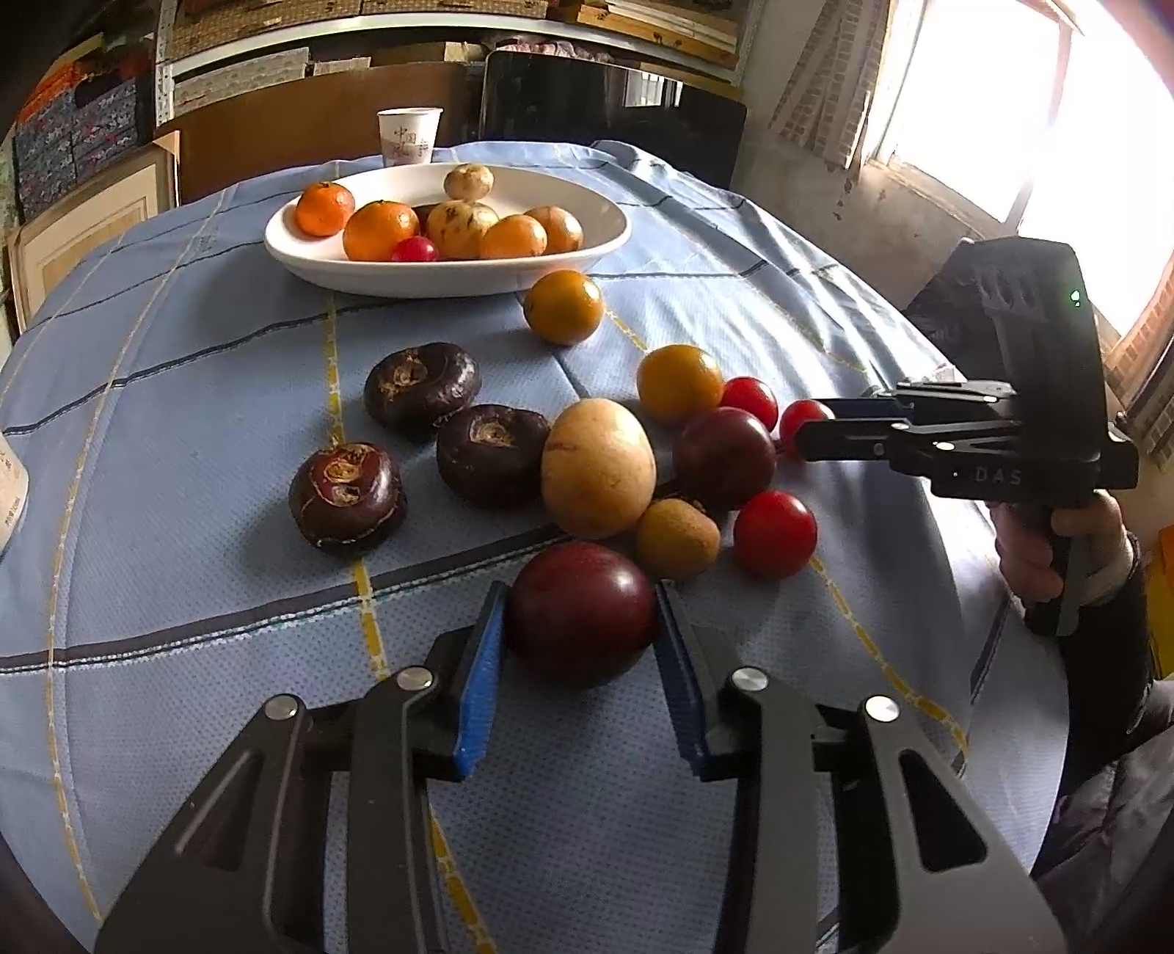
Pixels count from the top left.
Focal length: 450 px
Estimate where the paper cup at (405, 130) is relative to the camera in 3D, returning x, y, z in mm with axes x right, y down, z forward.
Answer:
-185, -374, 342
